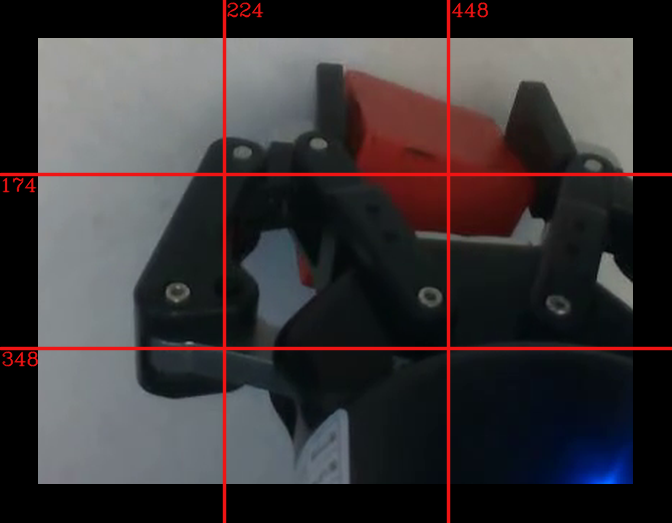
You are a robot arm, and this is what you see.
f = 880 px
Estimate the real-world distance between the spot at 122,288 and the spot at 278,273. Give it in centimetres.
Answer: The distance separating the spot at 122,288 and the spot at 278,273 is roughly 5.3 centimetres.
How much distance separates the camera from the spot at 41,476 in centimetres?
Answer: From the viewpoint of this photo, the spot at 41,476 is 33.9 centimetres away.
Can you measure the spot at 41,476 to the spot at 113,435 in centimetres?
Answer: Taking depth into account, the spot at 41,476 and the spot at 113,435 are 3.4 centimetres apart.
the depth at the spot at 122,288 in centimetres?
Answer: Seen from the camera, the spot at 122,288 lies at a depth of 30.1 centimetres.
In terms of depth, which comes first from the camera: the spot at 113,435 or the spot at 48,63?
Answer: Comparing how far the spot at 113,435 and the spot at 48,63 are from the camera, the nearer is the spot at 48,63.
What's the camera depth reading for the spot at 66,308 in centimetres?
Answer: Along the camera's viewing axis, the spot at 66,308 is 30.2 centimetres out.
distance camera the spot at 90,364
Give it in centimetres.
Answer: In camera coordinates, the spot at 90,364 has a depth of 31.5 centimetres.
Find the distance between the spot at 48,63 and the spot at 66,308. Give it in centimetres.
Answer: The vector from the spot at 48,63 to the spot at 66,308 has a length of 8.8 centimetres.
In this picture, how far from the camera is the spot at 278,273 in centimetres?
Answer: The spot at 278,273 lies at roughly 30.6 centimetres from the camera.
